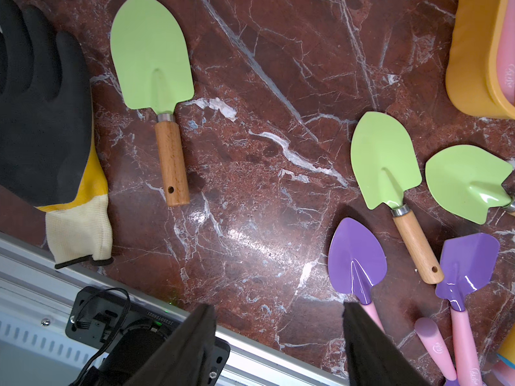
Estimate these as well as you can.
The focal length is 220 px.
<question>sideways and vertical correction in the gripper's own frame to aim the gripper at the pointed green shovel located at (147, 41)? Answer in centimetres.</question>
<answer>Left by 13.0 cm and up by 11.6 cm</answer>
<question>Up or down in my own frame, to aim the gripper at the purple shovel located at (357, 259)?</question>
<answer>Down</answer>
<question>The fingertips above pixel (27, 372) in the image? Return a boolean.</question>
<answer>True</answer>
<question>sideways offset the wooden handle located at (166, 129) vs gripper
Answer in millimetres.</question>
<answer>Left by 111 mm</answer>
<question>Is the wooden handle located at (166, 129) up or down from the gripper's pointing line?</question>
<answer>Up</answer>
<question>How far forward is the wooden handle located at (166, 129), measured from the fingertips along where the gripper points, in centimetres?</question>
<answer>15.6 cm</answer>
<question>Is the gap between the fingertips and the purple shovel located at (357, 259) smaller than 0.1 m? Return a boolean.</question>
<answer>False</answer>
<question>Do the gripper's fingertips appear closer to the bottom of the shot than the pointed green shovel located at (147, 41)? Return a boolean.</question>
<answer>True</answer>
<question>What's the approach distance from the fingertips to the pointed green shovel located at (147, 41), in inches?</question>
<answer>7.6 in</answer>
